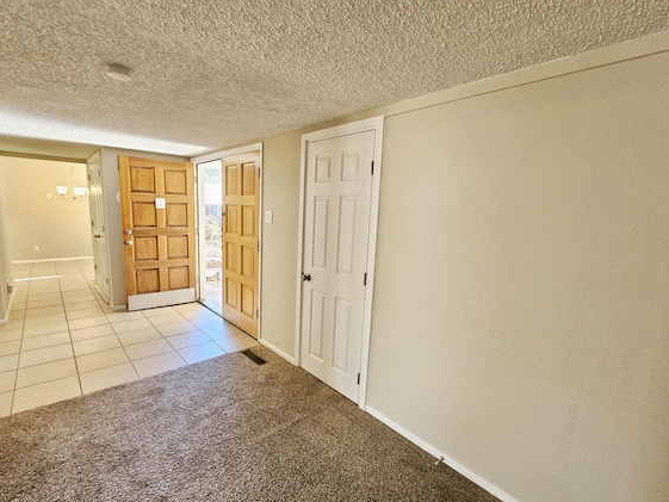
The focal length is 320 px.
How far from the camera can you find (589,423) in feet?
4.60

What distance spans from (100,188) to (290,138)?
2.95 m

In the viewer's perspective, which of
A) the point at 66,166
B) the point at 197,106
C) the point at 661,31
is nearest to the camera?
the point at 661,31

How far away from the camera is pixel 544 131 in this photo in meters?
1.46

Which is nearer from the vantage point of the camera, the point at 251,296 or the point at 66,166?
the point at 251,296

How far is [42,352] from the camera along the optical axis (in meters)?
2.93

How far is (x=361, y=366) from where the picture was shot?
7.71 ft

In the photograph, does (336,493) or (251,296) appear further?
(251,296)

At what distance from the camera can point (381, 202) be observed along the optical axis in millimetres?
2122

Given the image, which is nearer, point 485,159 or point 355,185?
point 485,159

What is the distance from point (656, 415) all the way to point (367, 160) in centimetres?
183

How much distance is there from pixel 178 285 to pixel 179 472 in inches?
129

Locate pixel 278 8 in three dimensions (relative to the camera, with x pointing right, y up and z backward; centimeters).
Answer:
(-19, 82, -108)

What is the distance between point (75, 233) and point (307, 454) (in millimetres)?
8168

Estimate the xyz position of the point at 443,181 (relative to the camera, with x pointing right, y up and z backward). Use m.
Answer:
(0.60, 0.39, -1.82)

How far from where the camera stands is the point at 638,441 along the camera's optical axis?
4.24 feet

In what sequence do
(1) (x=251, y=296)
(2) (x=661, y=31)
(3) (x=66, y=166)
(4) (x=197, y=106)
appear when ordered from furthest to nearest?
(3) (x=66, y=166) > (1) (x=251, y=296) > (4) (x=197, y=106) > (2) (x=661, y=31)

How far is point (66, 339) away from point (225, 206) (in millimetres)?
2155

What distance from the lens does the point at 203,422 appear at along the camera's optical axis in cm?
210

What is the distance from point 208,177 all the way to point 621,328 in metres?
4.92

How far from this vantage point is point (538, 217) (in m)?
1.50

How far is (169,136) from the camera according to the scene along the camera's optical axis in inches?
122

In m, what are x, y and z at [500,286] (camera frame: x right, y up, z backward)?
(0.82, -0.18, -1.63)
